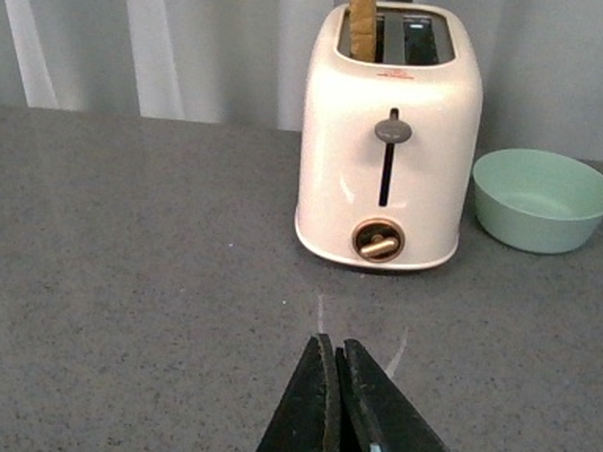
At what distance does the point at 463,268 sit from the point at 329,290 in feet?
0.385

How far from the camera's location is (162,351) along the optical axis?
0.431 metres

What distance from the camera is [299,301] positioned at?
0.482 meters

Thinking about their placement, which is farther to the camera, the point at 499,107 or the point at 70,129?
the point at 70,129

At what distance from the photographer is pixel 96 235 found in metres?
0.547

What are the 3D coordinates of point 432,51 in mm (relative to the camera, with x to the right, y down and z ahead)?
(101, -135, 490)

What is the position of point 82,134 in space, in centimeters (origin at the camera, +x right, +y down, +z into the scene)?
(-25.5, -10.6, 72.0)

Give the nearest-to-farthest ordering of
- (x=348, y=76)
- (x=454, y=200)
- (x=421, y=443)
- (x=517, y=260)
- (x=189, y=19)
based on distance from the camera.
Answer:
(x=421, y=443) → (x=348, y=76) → (x=454, y=200) → (x=517, y=260) → (x=189, y=19)

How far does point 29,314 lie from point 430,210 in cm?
30.8

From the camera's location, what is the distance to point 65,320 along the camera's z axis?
454 mm

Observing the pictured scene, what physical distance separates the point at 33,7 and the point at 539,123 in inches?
21.96

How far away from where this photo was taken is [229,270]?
0.511 meters

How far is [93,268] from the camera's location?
507 millimetres

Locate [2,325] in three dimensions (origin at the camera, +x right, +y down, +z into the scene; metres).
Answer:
(-0.219, 0.072, 0.448)

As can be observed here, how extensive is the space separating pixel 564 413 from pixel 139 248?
0.346m

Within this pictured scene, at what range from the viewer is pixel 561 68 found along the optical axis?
633mm

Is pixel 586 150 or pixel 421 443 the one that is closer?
pixel 421 443

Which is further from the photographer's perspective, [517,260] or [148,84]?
[148,84]

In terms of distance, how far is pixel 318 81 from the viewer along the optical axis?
0.445 metres

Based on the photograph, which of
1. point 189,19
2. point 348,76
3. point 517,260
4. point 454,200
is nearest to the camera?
point 348,76

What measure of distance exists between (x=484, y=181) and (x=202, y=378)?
33.3 cm

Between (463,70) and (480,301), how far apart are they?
6.91 inches

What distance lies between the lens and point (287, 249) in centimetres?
53.7
